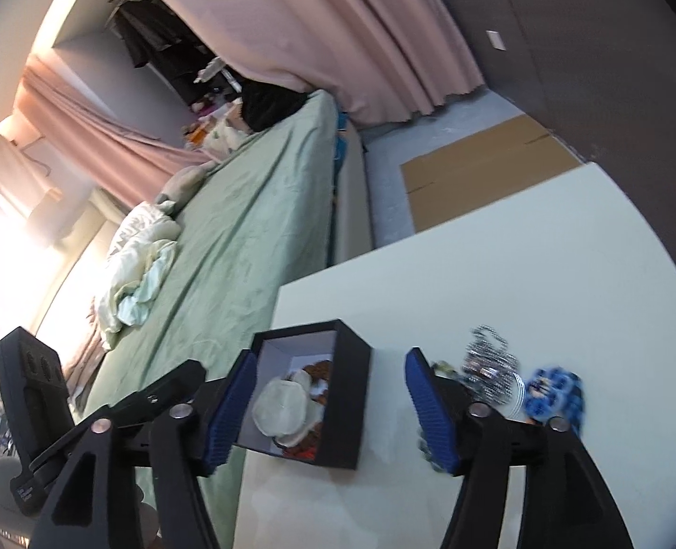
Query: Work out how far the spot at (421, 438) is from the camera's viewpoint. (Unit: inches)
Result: It's 7.5in away.
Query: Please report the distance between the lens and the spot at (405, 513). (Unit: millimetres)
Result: It's about 156mm away.
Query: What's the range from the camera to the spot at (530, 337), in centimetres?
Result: The spot at (530, 337) sits about 18.6cm away.
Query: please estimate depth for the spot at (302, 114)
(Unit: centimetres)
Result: Close to 111.1cm.
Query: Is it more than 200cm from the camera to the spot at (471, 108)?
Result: no
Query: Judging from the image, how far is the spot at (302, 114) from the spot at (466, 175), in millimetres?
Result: Around 718mm.
